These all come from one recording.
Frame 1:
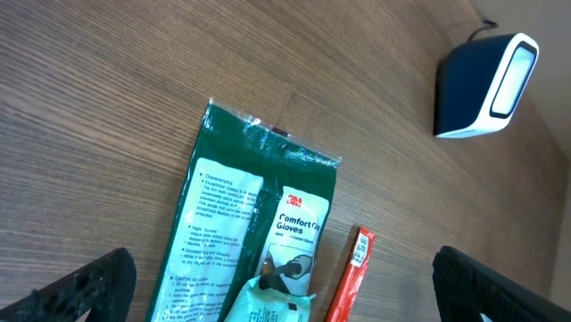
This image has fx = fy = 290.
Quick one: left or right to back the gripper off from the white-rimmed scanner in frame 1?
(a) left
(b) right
a
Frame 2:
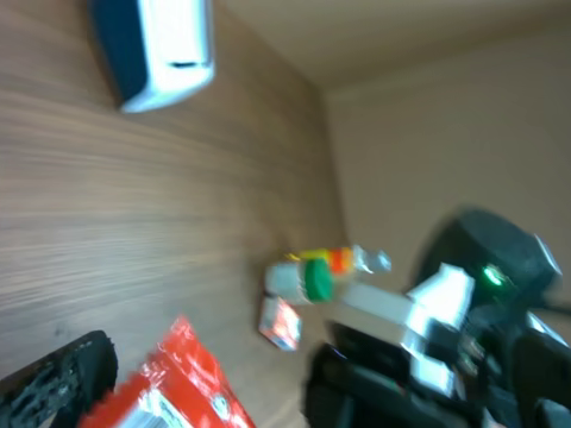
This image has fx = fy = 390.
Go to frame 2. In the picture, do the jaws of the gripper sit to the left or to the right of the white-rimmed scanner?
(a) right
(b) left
a
